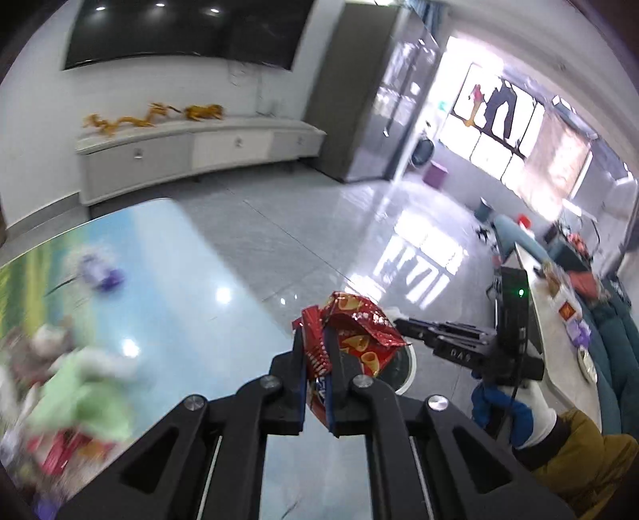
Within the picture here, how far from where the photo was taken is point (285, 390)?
0.079m

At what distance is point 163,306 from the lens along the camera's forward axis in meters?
0.231

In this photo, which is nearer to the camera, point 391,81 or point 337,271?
point 337,271

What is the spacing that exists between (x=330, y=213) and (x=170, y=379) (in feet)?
4.716

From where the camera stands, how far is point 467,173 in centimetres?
309.7

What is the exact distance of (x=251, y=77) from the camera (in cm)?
126.3

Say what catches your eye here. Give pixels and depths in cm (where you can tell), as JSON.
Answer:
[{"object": "purple wrapper", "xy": [100, 272]}, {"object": "crumpled red snack wrapper", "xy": [359, 336], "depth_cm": 12.6}, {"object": "table", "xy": [179, 288], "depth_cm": 25.5}, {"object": "sofa", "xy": [615, 352]}, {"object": "white TV cabinet", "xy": [199, 152], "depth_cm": 113.1}]

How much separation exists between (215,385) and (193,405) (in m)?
0.151

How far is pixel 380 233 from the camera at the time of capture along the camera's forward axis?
5.100ft

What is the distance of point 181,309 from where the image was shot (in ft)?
0.781

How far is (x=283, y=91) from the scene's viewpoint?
1.557m

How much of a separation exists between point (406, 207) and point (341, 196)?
0.730 m

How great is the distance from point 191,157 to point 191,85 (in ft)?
1.630

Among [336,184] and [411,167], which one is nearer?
[336,184]

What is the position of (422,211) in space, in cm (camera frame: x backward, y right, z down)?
(-223.5, 105.8, -58.3)

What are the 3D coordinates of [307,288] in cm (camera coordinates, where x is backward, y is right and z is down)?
(-98.4, -3.5, 7.2)

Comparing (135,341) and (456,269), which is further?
(456,269)

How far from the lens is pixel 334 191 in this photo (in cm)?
184.6
